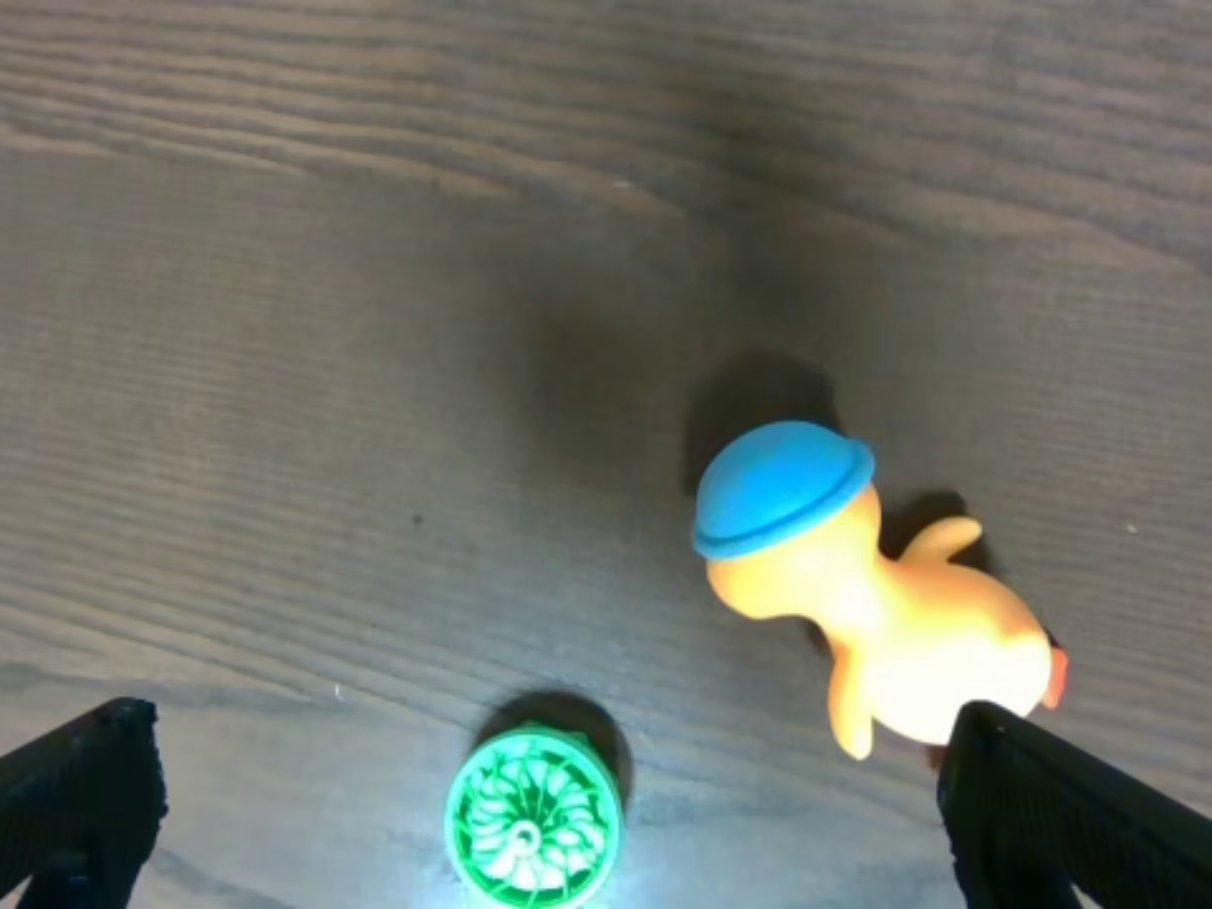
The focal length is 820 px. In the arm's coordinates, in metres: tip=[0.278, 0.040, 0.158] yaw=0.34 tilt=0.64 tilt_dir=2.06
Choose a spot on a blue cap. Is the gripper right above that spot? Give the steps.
Blue cap: at (789, 470)
Going straight down, the gripper lands at: (594, 652)
Gap right in the picture ~ 0.053 m
Gap up in the picture ~ 0.050 m
Picture right, in the arm's axes = (cos(yaw), sin(yaw)) = (cos(0.34), sin(0.34)) = (0.943, 0.333)
Picture up, in the arm's axes = (-sin(yaw), cos(yaw)) = (-0.333, 0.943)
Move = gap right * picture right + gap up * picture up = 0.053 * (0.943, 0.333) + 0.050 * (-0.333, 0.943) = (0.033, 0.065) m
Target = tip + move = (0.278, 0.040) + (0.033, 0.065) = (0.311, 0.105) m
Distance to move = sqrt(0.033**2 + 0.065**2) = 0.073 m
Lined up (within 0.02 m)? 0.073 >= 0.02, so no
